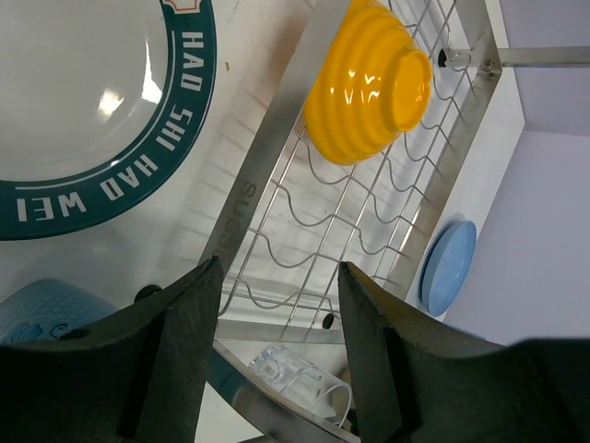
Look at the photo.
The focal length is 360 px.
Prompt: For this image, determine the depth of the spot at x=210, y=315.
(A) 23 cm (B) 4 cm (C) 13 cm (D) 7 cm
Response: (C)

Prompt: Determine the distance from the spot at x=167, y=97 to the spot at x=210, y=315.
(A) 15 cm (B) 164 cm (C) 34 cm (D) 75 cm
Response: (A)

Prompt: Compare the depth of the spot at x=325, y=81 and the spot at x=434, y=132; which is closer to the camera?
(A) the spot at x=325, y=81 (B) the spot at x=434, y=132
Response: (A)

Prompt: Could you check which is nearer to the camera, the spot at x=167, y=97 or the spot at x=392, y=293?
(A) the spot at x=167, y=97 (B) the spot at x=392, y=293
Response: (A)

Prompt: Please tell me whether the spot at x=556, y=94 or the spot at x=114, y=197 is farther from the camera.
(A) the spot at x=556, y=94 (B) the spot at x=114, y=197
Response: (A)

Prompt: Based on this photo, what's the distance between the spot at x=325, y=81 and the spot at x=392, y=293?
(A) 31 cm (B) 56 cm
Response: (A)

